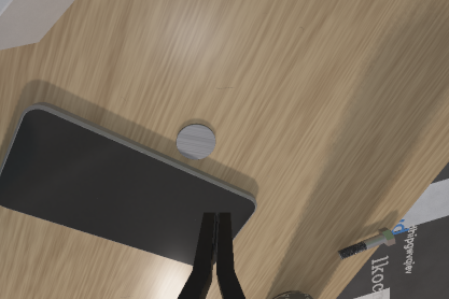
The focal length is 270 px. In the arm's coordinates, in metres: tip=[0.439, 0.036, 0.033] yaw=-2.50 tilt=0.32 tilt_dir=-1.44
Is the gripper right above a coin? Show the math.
Coin: pixel (195, 141)
Where the gripper would land: (209, 155)
Gap right in the picture ≈ -0.008 m
Gap up in the picture ≈ 0.012 m
Picture right, in the arm's axes = (cos(yaw), sin(yaw)) = (cos(-2.50), sin(-2.50)) = (-0.801, -0.598)
Picture up, in the arm's axes = (-sin(yaw), cos(yaw)) = (0.598, -0.801)
Move = gap right * picture right + gap up * picture up = -0.008 * (-0.801, -0.598) + 0.012 * (0.598, -0.801) = (0.014, -0.005) m
New position = tip + move = (0.439, 0.036) + (0.014, -0.005) = (0.453, 0.031) m
Length of the move = sqrt(0.014^2 + (-0.005)^2) = 0.015 m
Lined up (within 0.02 m)? 0.015 < 0.02, so yes
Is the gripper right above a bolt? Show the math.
Bolt: pixel (368, 243)
Where the gripper would land: (209, 155)
Gap right in the picture ≈ 0.131 m
Gap up in the picture ≈ -0.093 m
Picture right, in the arm's axes = (cos(yaw), sin(yaw)) = (cos(-2.50), sin(-2.50)) = (-0.801, -0.598)
Picture up, in the arm's axes = (-sin(yaw), cos(yaw)) = (0.598, -0.801)
Move = gap right * picture right + gap up * picture up = 0.131 * (-0.801, -0.598) + (-0.093) * (0.598, -0.801) = (-0.161, -0.004) m
New position = tip + move = (0.439, 0.036) + (-0.161, -0.004) = (0.278, 0.032) m
Length of the move = sqrt((-0.161)^2 + (-0.004)^2) = 0.161 m
Lined up (within 0.02 m)? 0.161 >= 0.02, so no
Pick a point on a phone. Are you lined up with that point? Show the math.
Phone: pixel (111, 185)
Where the gripper would land: (209, 155)
Gap right in the picture ≈ -0.063 m
Gap up in the picture ≈ -0.011 m
Picture right, in the arm's axes = (cos(yaw), sin(yaw)) = (cos(-2.50), sin(-2.50)) = (-0.801, -0.598)
Picture up, in the arm's axes = (-sin(yaw), cos(yaw)) = (0.598, -0.801)
Move = gap right * picture right + gap up * picture up = -0.063 * (-0.801, -0.598) + (-0.011) * (0.598, -0.801) = (0.044, 0.046) m
New position = tip + move = (0.439, 0.036) + (0.044, 0.046) = (0.483, 0.082) m
Length of the move = sqrt(0.044^2 + 0.046^2) = 0.064 m
Lined up (within 0.02 m)? 0.064 >= 0.02, so no
